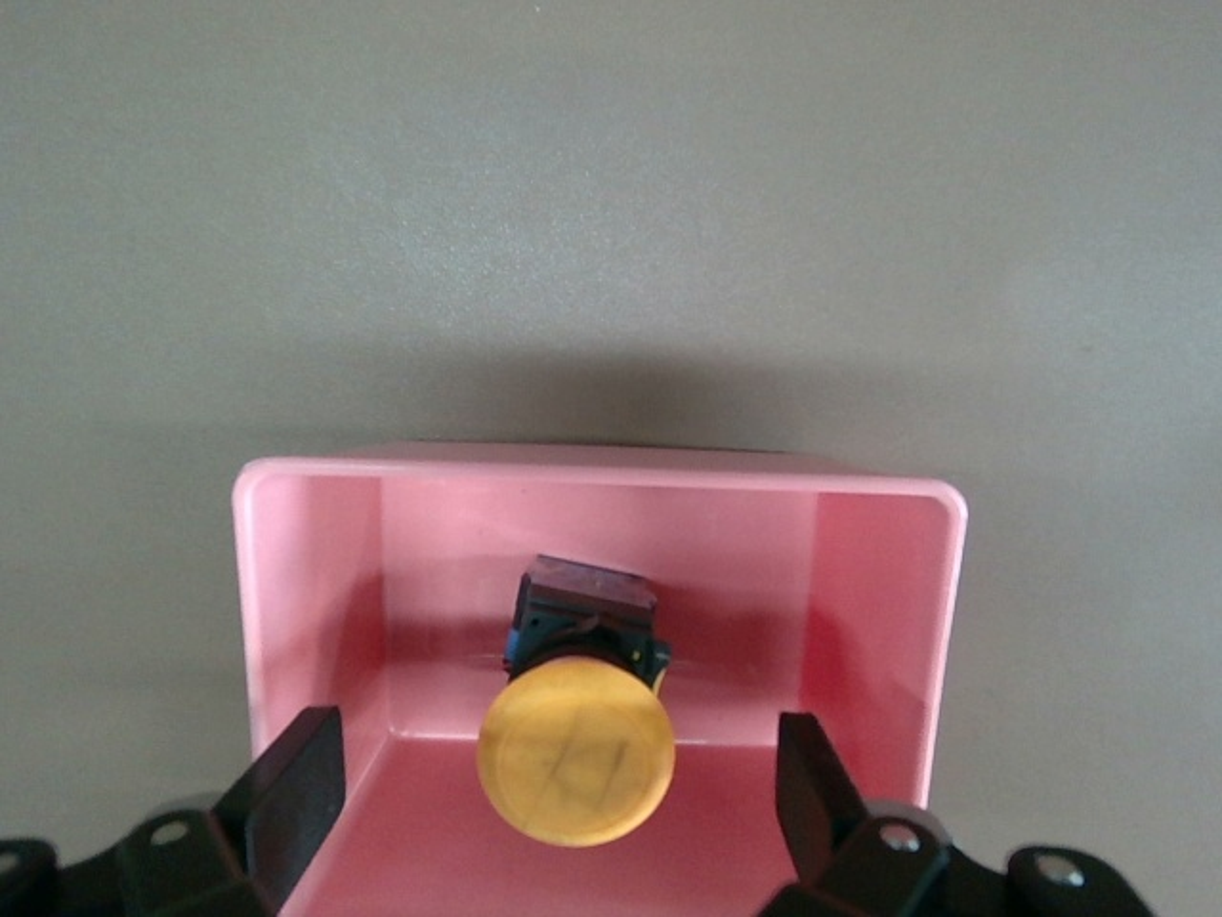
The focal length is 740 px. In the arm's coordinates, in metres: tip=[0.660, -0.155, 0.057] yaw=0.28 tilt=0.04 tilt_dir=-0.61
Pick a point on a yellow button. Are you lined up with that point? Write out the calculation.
Yellow button: pixel (575, 740)
Going straight down, the gripper lands at: (567, 730)
Offset right in the picture ≈ 0.002 m
Offset up in the picture ≈ 0.009 m
Picture right, in the arm's axes = (cos(yaw), sin(yaw)) = (cos(0.28), sin(0.28)) = (0.961, 0.276)
Picture up, in the arm's axes = (-sin(yaw), cos(yaw)) = (-0.276, 0.961)
Move = offset right × picture right + offset up × picture up = 0.002 × (0.961, 0.276) + 0.009 × (-0.276, 0.961) = (-0.001, 0.009) m
Goal = tip + move = (0.660, -0.155) + (-0.001, 0.009) = (0.659, -0.146) m
Length of the move = √((-0.001)² + 0.009²) = 0.009 m
Lined up (within 0.02 m)? 0.009 < 0.02, so yes
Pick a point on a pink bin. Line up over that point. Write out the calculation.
Pink bin: pixel (804, 577)
Going straight down, the gripper lands at: (567, 730)
Offset right in the picture ≈ 0.069 m
Offset up in the picture ≈ 0.016 m
Picture right, in the arm's axes = (cos(yaw), sin(yaw)) = (cos(0.28), sin(0.28)) = (0.961, 0.276)
Picture up, in the arm's axes = (-sin(yaw), cos(yaw)) = (-0.276, 0.961)
Move = offset right × picture right + offset up × picture up = 0.069 × (0.961, 0.276) + 0.016 × (-0.276, 0.961) = (0.062, 0.034) m
Goal = tip + move = (0.660, -0.155) + (0.062, 0.034) = (0.722, -0.121) m
Length of the move = √(0.062² + 0.034²) = 0.071 m
Already lined up (within 0.02 m)? 0.071 ≥ 0.02, so no
